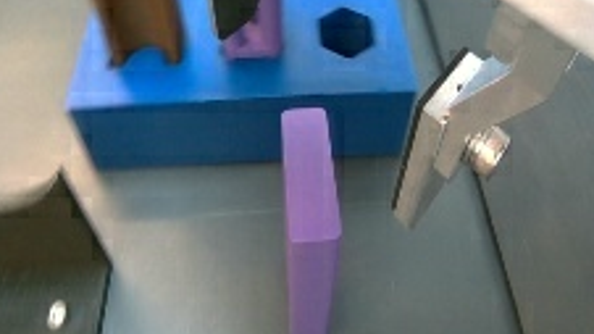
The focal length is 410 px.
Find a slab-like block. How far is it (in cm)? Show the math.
Location: (314, 209)
Edges: (288, 233), (341, 231)
Span in the image = sqrt((341 - 288)^2 + (233 - 231)^2) = 53 px
Physical span: about 2.0 cm
Depth = focal length * physical span / span in the image = 410 * 2.0 / 53 = 15.5 cm
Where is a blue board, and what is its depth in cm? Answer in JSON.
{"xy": [208, 106], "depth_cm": 26.5}
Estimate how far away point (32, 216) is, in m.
0.217
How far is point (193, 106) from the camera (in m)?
0.264
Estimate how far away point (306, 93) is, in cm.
26.5
